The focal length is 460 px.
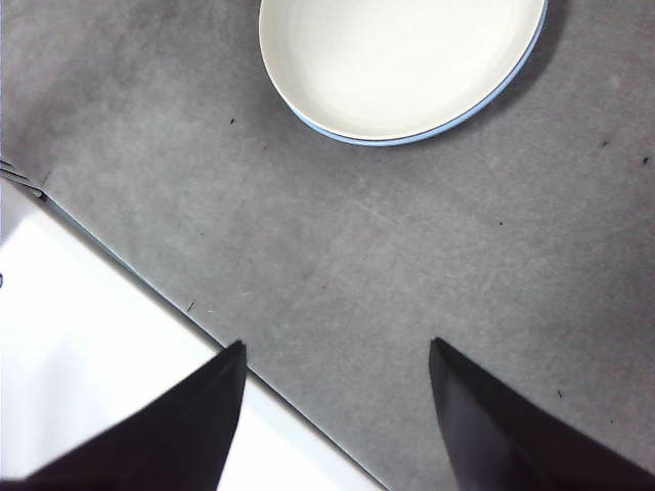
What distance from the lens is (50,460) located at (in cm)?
38.3

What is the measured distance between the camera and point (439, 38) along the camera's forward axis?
1.090ft

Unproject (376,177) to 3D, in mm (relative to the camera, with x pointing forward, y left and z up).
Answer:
(337, -30, 49)

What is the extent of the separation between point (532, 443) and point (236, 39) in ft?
1.357

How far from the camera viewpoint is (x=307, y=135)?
1.197ft

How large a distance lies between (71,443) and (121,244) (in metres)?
0.167

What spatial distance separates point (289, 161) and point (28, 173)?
0.290 m

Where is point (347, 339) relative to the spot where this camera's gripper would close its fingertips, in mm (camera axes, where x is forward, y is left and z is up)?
(195, -7, -36)

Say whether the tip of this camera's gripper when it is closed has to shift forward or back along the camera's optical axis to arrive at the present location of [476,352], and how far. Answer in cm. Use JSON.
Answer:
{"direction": "forward", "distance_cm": 16.5}

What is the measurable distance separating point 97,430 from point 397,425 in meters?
0.246

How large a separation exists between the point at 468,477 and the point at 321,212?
26.2 cm

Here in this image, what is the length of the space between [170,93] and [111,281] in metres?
0.176

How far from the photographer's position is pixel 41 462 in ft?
1.266

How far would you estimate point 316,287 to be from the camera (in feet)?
1.096

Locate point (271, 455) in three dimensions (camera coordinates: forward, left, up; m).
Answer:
(0.319, 0.044, -0.146)

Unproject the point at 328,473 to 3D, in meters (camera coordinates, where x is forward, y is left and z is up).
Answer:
(0.304, 0.005, -0.150)

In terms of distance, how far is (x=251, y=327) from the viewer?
1.134ft

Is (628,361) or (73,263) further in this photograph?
(73,263)

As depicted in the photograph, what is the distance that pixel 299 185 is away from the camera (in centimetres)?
35.7

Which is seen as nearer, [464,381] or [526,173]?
[464,381]

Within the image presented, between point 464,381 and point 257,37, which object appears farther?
point 257,37

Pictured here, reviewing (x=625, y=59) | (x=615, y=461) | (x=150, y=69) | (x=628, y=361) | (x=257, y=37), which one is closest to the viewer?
(x=615, y=461)

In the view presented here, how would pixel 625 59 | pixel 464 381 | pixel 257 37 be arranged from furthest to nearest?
pixel 257 37
pixel 625 59
pixel 464 381

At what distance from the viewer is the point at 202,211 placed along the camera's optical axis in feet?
1.256

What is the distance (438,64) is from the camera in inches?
12.92

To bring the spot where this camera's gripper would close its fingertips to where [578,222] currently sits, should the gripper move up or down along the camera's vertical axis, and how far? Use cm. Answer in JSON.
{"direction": "up", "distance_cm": 4.3}

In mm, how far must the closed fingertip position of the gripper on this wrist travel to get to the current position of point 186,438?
48
